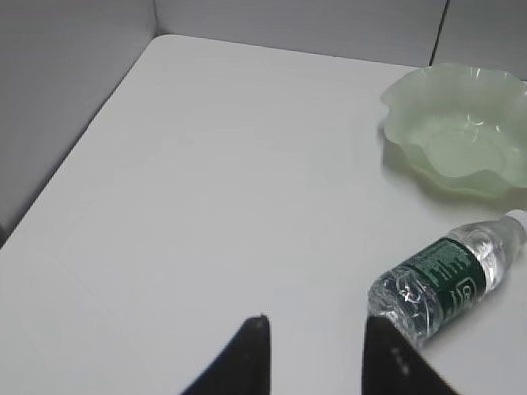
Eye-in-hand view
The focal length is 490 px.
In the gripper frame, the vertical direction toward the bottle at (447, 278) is down.
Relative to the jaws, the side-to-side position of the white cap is 0.184 meters to the right.
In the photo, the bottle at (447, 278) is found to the right of the gripper.
